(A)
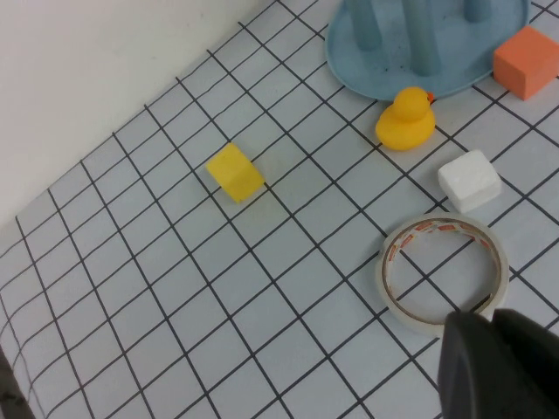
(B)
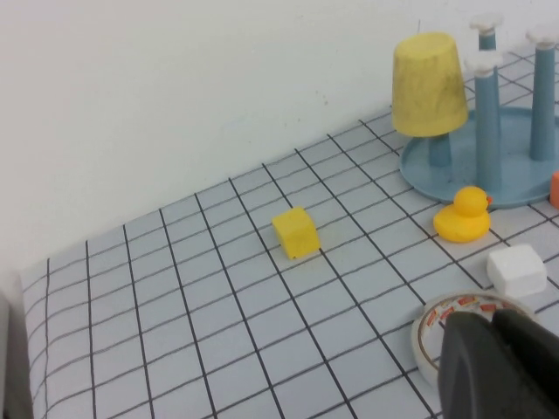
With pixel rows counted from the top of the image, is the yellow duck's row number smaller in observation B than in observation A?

No.

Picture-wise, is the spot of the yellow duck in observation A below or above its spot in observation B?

Above.

